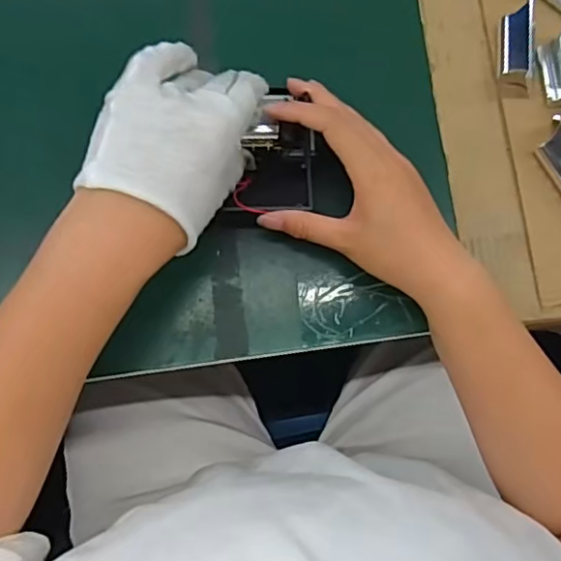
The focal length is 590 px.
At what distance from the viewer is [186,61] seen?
384 millimetres

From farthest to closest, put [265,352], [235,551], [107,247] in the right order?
[265,352], [107,247], [235,551]

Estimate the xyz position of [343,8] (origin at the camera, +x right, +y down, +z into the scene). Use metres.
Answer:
(0.051, -0.203, 0.448)

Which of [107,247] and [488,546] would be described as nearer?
[488,546]

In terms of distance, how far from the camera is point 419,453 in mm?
545

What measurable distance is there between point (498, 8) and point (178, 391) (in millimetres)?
435

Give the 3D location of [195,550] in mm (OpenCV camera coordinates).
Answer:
(-36, 122, 270)

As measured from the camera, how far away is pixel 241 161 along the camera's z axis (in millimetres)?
404

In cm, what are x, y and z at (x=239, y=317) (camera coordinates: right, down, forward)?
(-2.5, 2.6, 41.5)

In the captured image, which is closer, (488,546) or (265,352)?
(488,546)

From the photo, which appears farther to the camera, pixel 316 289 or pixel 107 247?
pixel 316 289

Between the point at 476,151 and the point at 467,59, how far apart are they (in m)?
0.07

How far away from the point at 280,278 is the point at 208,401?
0.22m

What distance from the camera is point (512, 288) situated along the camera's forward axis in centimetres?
41.2

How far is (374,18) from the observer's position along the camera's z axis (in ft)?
1.47

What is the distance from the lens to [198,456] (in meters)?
0.58

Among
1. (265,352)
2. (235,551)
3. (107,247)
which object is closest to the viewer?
(235,551)

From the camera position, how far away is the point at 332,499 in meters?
0.31

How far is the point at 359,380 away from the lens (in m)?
0.66

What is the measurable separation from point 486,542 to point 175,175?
24.6cm

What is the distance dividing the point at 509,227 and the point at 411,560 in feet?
0.82

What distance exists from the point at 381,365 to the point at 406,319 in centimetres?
23.6

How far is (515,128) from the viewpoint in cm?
42.7
